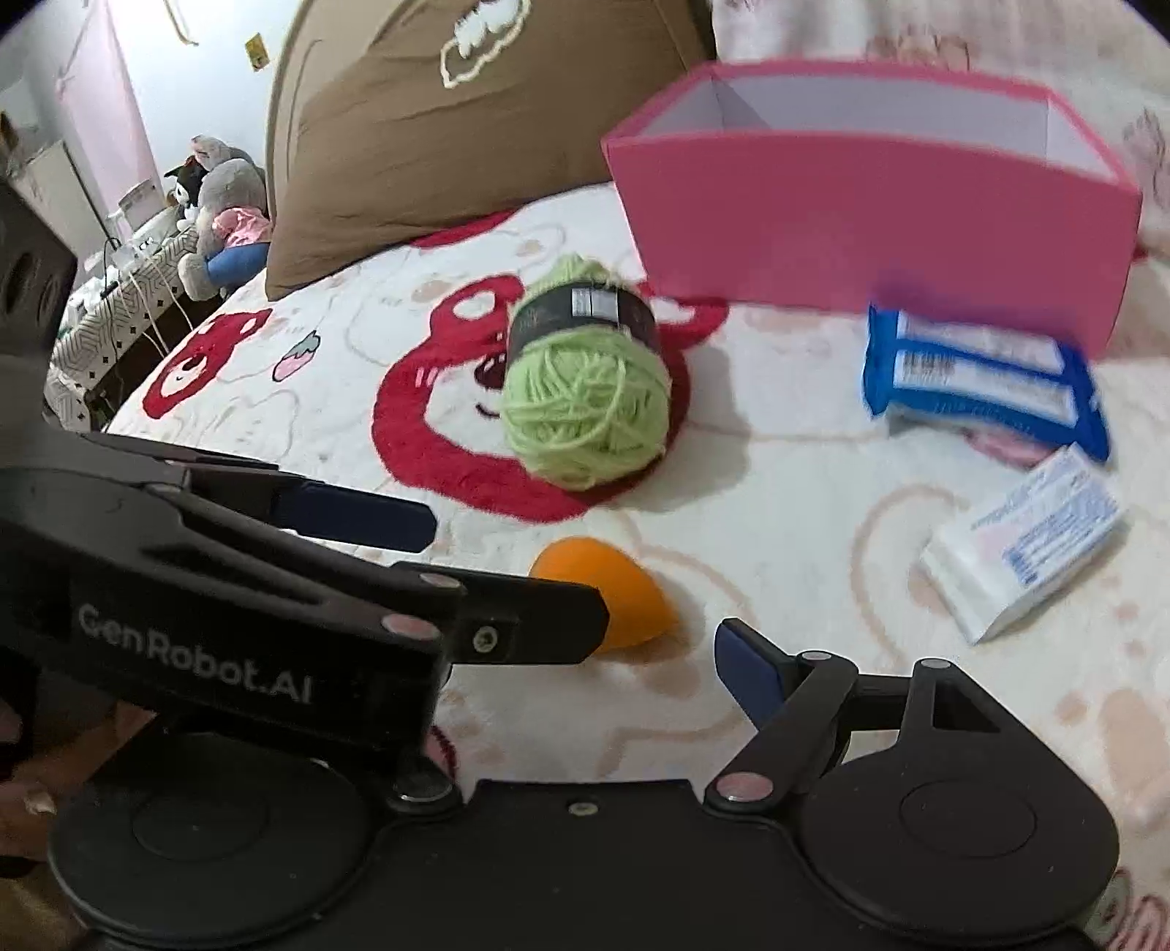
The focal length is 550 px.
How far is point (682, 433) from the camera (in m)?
0.254
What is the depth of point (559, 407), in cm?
20.6
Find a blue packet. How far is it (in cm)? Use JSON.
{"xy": [964, 374], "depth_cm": 18.8}
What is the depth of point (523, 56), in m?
0.396
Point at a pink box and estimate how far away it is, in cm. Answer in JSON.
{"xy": [786, 183], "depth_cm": 21.8}
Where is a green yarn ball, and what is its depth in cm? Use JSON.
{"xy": [586, 394], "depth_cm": 20.3}
